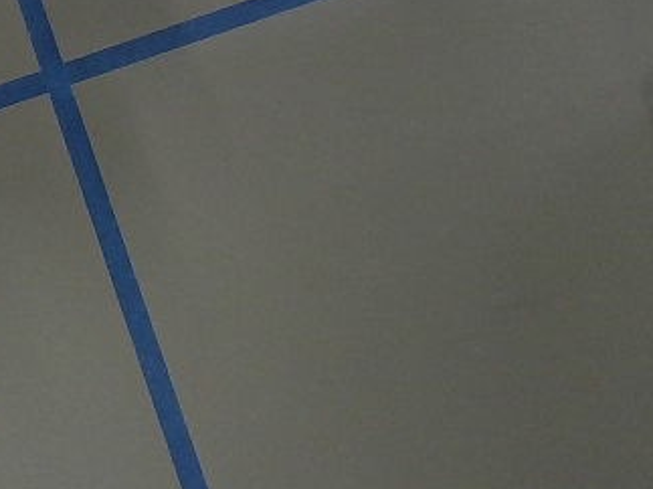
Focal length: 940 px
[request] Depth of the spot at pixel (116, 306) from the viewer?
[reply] around 38.2 centimetres
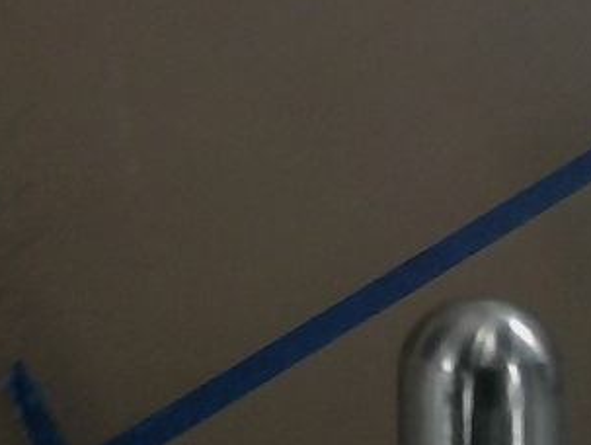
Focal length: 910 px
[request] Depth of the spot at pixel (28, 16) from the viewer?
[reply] around 32.6 centimetres
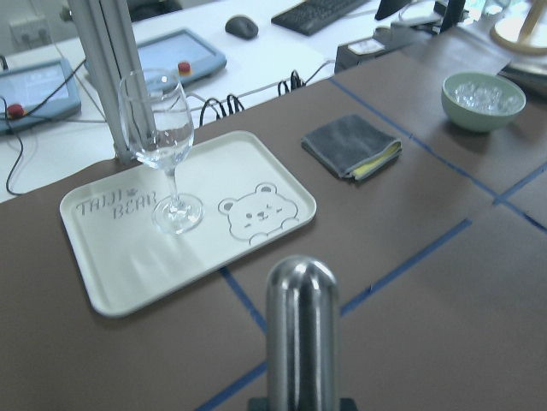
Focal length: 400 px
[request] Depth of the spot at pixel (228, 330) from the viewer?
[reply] around 44.0 centimetres
